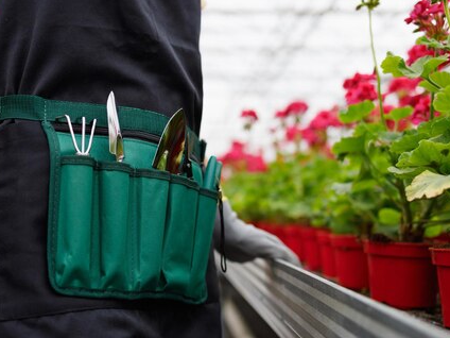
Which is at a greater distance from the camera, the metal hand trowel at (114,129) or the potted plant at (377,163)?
the potted plant

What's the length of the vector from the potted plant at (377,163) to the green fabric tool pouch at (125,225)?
60.0 centimetres

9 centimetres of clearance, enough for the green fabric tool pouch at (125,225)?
no

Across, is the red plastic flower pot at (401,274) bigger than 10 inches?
no

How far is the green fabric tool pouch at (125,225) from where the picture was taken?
99.3 centimetres

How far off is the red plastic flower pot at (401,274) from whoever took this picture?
121.3 centimetres

